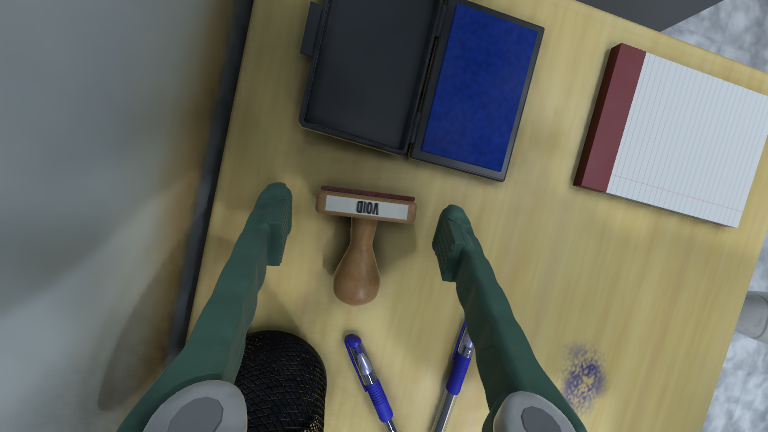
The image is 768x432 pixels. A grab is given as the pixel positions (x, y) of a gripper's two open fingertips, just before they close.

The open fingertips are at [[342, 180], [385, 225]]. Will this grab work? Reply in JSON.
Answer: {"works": false, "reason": "finger_hits_object"}

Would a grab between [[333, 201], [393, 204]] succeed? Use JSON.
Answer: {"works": false, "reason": "too_narrow"}

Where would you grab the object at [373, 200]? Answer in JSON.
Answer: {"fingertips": [[361, 231], [367, 174]]}

